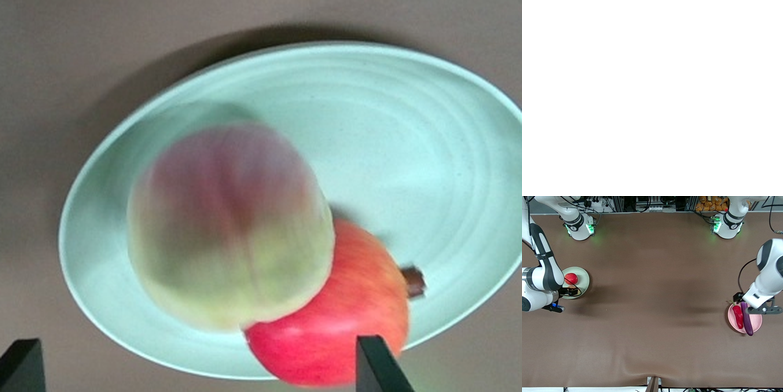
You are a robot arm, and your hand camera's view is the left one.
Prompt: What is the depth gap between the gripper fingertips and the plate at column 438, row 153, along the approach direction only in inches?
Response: Roughly 3.4 inches.

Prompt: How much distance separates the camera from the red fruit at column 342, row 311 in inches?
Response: Roughly 8.7 inches.

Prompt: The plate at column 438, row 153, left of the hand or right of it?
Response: Right.

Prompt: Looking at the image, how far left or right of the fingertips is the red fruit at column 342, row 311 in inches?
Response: Right 2.2 inches.

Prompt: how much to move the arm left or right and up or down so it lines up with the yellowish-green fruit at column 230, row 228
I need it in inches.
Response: Right 0.4 inches, then up 1.2 inches.

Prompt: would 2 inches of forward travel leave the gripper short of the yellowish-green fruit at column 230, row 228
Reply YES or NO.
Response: NO.

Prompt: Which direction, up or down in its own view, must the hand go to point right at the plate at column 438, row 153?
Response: Up.

